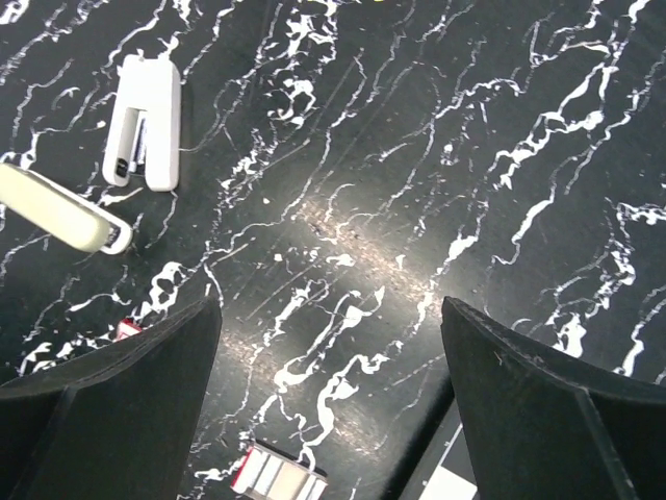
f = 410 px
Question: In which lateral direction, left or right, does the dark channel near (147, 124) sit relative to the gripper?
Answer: My answer: left.

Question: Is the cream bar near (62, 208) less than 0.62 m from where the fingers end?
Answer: yes

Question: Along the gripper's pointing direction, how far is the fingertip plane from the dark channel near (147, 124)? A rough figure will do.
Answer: It's 0.20 m.

